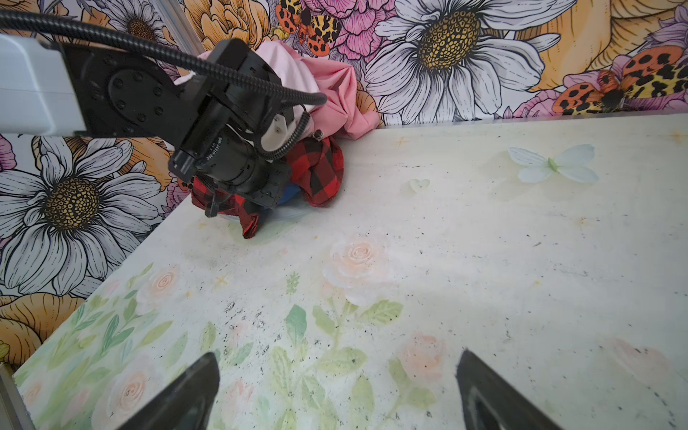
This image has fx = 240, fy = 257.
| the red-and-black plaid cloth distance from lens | 39.2 centimetres |
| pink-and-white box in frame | no |
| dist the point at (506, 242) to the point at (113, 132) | 41.8 centimetres |
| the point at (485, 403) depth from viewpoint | 7.5 centimetres |
